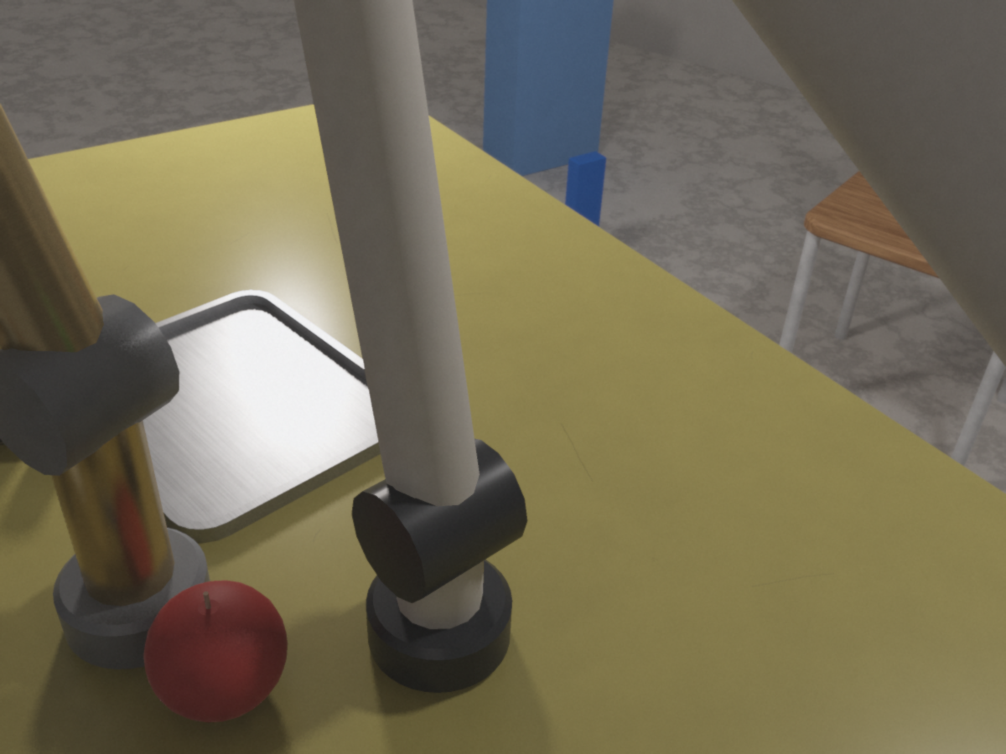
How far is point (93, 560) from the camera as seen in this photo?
0.509 m

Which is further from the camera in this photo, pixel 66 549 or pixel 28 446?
pixel 66 549

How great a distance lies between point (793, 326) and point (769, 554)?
1.453 metres

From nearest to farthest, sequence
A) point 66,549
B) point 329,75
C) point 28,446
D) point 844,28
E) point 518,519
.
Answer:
point 844,28 < point 329,75 < point 28,446 < point 518,519 < point 66,549

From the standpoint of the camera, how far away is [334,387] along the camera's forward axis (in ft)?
2.437

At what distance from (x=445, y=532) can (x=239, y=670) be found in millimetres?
121

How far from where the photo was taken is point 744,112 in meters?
3.548

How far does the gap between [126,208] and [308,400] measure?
1.223 ft

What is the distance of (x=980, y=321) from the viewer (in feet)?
0.429

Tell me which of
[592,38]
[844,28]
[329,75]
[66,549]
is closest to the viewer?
[844,28]

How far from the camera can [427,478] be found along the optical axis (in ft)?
1.544

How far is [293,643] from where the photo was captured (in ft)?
1.824

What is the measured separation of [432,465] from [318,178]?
639 millimetres

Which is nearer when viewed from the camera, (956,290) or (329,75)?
(956,290)

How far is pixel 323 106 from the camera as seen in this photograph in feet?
1.312

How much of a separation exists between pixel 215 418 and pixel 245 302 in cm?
15.2

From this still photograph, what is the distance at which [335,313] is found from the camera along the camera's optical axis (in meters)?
0.830

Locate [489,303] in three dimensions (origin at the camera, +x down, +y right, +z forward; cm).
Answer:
(-6.3, -1.2, 85.2)

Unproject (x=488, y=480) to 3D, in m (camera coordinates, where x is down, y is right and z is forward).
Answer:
(0.051, -0.007, 0.494)

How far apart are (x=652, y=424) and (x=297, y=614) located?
11.53 inches

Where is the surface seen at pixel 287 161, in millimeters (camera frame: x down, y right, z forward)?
(-231, -230, 1067)

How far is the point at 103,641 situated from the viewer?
520mm
